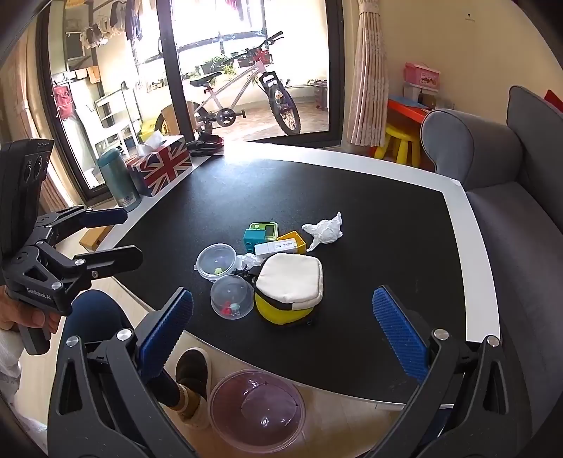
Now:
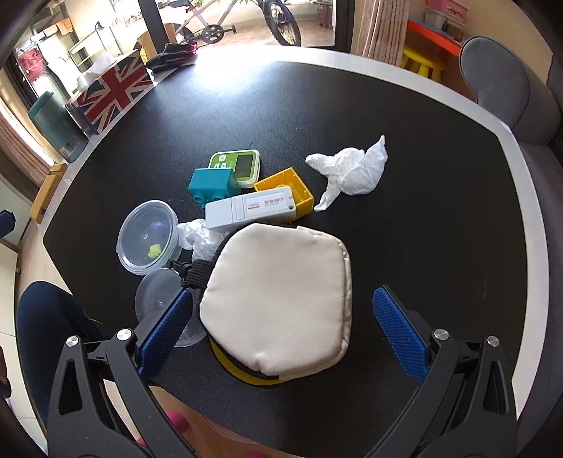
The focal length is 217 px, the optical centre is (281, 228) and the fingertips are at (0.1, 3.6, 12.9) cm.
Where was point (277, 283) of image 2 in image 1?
[290, 273]
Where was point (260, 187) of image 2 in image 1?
[280, 239]
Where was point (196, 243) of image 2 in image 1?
[249, 263]
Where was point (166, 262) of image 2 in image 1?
[231, 273]
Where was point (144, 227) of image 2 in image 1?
[214, 256]
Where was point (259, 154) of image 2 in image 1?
[277, 224]
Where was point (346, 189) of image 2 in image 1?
[322, 240]
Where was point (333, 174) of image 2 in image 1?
[315, 233]
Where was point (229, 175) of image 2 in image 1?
[265, 233]
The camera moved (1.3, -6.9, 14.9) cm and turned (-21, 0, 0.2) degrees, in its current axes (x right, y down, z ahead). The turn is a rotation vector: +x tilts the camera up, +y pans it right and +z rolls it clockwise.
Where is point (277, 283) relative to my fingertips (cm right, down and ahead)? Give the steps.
In image 1: (290, 273)
Lens distortion: small
Without the rotation = (290, 273) rotated by (21, 0, -0.2) degrees = (290, 192)
Disparity in y = 192 - 283 = -91 px
Pixels from centre = 192 - 228 = -36 px
Depth = (focal length * move down - pixels from centre * move ahead) / disparity = (217 * (-6.9) - (-36) * 14.9) / (-91) = (-1497.3 - (-536.4)) / (-91) = -960.9 / (-91) = 10.6 cm
Right of the camera = (x - centre x) * depth / focal length = (277 - 281) * 10.6 / 217 = -0.2 cm
Down from the camera = (y - centre y) * depth / focal length = (283 - 228) * 10.6 / 217 = 2.7 cm
Offset = (right, down, depth) - fingertips = (-0.2, 2.7, 10.6) - (0.1, 3.6, 12.9) = (-0.3, -0.9, -2.3) cm
Between the fingers? maybe
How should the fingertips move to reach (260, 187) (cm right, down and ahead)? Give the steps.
In image 1: (280, 239)
Lens distortion: small
Without the rotation = (280, 239) rotated by (21, 0, -0.2) degrees = (280, 157)
Disparity in y = 157 - 187 = -30 px
Pixels from centre = 157 - 228 = -71 px
Depth = (focal length * move down - pixels from centre * move ahead) / disparity = (217 * (-6.9) - (-71) * 14.9) / (-30) = (-1497.3 - (-1057.9)) / (-30) = -439.4 / (-30) = 14.6 cm
Right of the camera = (x - centre x) * depth / focal length = (260 - 281) * 14.6 / 217 = -1.4 cm
Down from the camera = (y - centre y) * depth / focal length = (187 - 228) * 14.6 / 217 = -2.8 cm
Offset = (right, down, depth) - fingertips = (-1.4, -2.8, 14.6) - (0.1, 3.6, 12.9) = (-1.5, -6.4, 1.7) cm
Between the fingers? no
